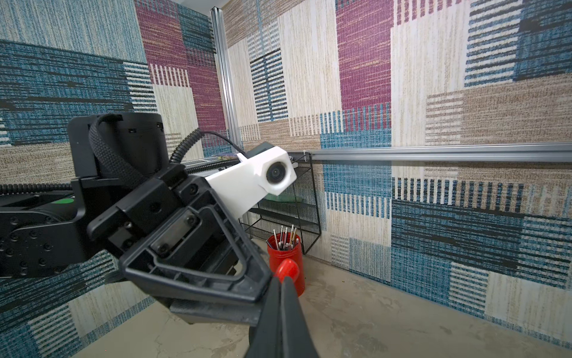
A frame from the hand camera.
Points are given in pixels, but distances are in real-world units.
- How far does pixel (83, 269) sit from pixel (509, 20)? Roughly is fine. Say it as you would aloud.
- One hundred twelve centimetres
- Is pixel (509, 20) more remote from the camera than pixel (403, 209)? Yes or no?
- No
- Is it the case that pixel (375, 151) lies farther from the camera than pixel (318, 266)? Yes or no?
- No
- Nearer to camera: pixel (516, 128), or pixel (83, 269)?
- Pixel (516, 128)
